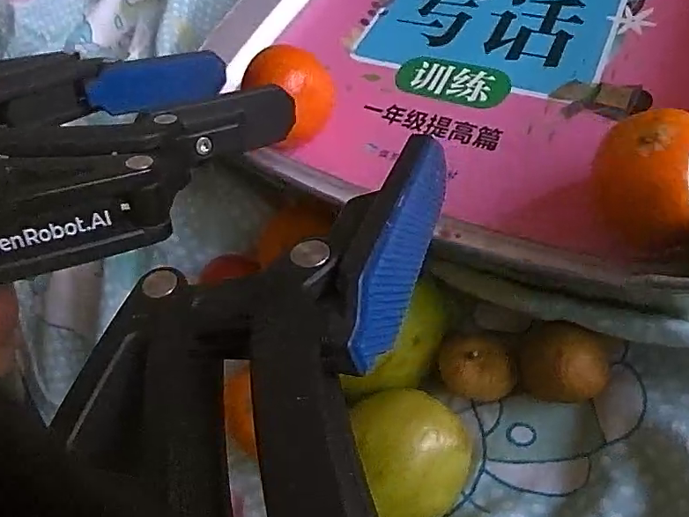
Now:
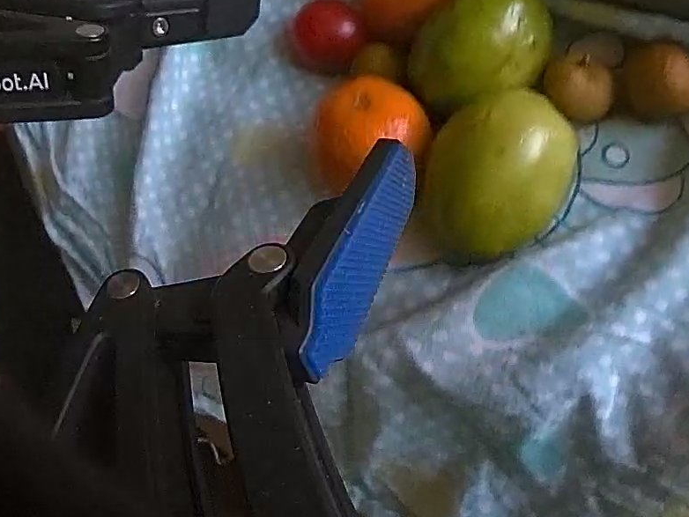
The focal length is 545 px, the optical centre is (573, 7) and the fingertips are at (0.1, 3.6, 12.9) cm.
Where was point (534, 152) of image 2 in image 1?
[417, 465]
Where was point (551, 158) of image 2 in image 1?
[438, 468]
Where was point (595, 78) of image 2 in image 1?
[488, 369]
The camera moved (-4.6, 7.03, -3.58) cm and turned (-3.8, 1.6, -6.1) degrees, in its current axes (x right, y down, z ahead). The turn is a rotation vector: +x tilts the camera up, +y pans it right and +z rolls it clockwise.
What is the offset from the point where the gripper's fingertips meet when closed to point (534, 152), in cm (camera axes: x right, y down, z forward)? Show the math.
Match in image 1: (417, 465)
Lens distortion: too large to triangulate
Depth by eye ≈ 14.2 cm
Right of the camera = (x − centre x) × depth ÷ focal length = (534 − 573) × 14.2 ÷ 545 = -1.0 cm
Down from the camera = (y − centre y) × depth ÷ focal length = (152 − 7) × 14.2 ÷ 545 = 3.8 cm
From the fingertips = (right, down, depth) − fingertips = (-1.0, 3.8, 14.2) − (0.1, 3.6, 12.9) = (-1.1, 0.2, 1.3) cm
Between the fingers? maybe
